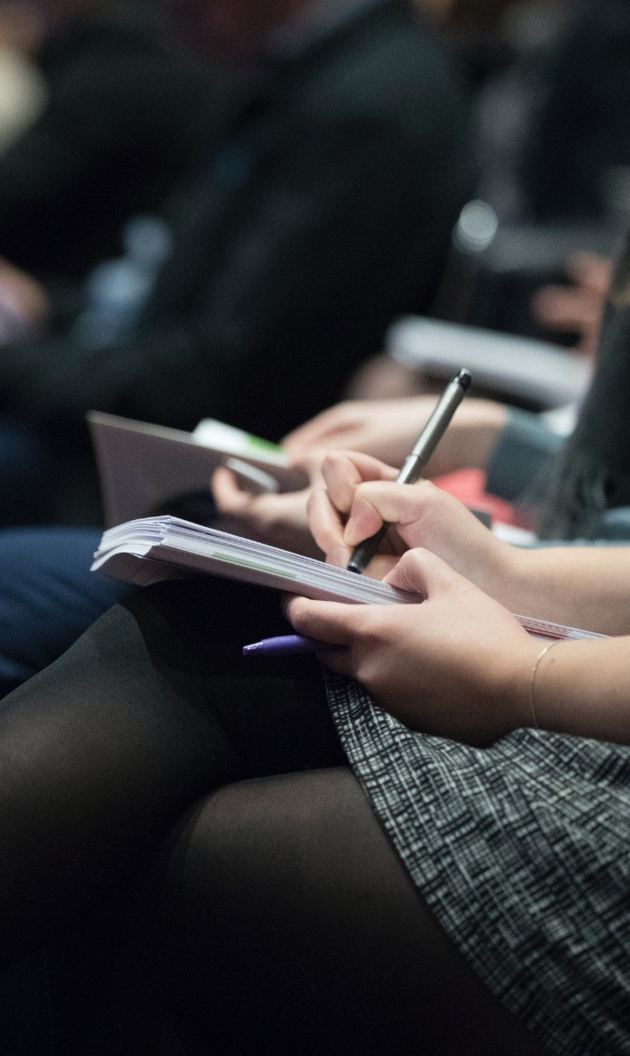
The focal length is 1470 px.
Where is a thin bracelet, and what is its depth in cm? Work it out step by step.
Position in the image: (534, 680)
Edge pixels: (534, 729), (550, 642)
Span in pixels = sqrt((550 - 534)**2 + (729 - 642)**2) = 88 px
Actual span ~ 3.5 cm
Depth = focal length * actual span / span in pixels = 1470 * 3.5 / 88 = 58.5 cm
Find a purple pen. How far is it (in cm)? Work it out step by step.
Position in the image: (284, 646)
Edge pixels: (243, 649), (333, 645)
Span in pixels = sqrt((333 - 243)**2 + (649 - 645)**2) = 90 px
Actual span ~ 3.8 cm
Depth = focal length * actual span / span in pixels = 1470 * 3.8 / 90 = 62.1 cm
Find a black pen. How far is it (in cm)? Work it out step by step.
Position in the image: (418, 458)
Edge pixels: (355, 570), (466, 371)
Span in pixels = sqrt((466 - 355)**2 + (570 - 371)**2) = 228 px
Actual span ~ 10.8 cm
Depth = focal length * actual span / span in pixels = 1470 * 10.8 / 228 = 69.6 cm
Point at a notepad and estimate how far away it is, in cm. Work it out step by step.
Position in the image: (248, 563)
Edge pixels: (100, 542), (598, 634)
Span in pixels = sqrt((598 - 100)**2 + (634 - 542)**2) = 506 px
Actual span ~ 21.0 cm
Depth = focal length * actual span / span in pixels = 1470 * 21.0 / 506 = 61.0 cm
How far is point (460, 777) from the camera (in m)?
0.573
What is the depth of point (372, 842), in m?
0.574
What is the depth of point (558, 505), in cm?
84.9
